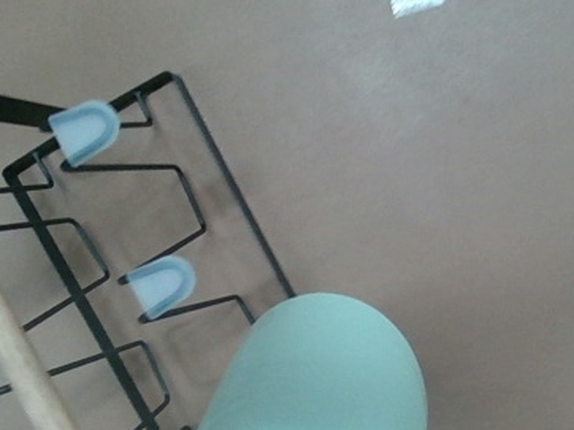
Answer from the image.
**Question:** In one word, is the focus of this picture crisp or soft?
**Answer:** Soft

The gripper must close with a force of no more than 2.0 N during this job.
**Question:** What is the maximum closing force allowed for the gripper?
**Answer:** 2.0 N

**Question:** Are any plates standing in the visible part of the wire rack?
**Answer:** No, the visible part of the rack has no plates in it.

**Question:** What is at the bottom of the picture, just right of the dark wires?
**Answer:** A smooth mint-green rounded object

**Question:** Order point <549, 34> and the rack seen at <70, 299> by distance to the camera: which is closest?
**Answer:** point <549, 34>

